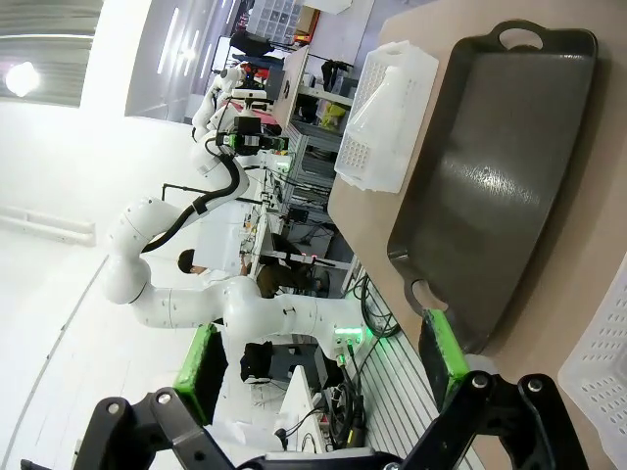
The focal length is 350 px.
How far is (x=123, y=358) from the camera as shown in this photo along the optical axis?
2.63m

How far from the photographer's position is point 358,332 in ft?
3.09

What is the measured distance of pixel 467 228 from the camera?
0.44 metres

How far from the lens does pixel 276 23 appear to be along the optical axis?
19.079ft

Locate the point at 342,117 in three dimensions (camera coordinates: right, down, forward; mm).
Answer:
(329, -1480, 4025)

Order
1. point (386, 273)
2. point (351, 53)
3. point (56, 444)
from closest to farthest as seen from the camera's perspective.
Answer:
1. point (386, 273)
2. point (56, 444)
3. point (351, 53)

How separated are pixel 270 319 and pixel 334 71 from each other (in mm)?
3730

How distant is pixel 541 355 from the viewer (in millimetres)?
294

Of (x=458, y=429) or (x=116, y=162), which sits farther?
(x=116, y=162)

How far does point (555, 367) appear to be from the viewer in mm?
273

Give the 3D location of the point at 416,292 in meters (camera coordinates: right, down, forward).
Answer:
(0.154, 0.074, 0.516)

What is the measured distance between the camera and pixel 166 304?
84.3 centimetres

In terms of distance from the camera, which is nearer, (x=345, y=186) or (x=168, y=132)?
(x=345, y=186)

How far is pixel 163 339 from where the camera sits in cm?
300.1

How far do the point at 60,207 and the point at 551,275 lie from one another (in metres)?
4.74

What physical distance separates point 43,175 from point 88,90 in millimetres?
1187

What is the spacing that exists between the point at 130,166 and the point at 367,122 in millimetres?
3838

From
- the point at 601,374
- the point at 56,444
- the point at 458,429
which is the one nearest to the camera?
the point at 458,429

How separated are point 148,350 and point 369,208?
279.0 centimetres

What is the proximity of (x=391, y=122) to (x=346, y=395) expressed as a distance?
0.73 meters

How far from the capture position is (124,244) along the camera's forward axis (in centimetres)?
74.9

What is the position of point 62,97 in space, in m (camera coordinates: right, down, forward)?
(-3.129, -1.805, 3.340)

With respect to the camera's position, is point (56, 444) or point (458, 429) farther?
point (56, 444)
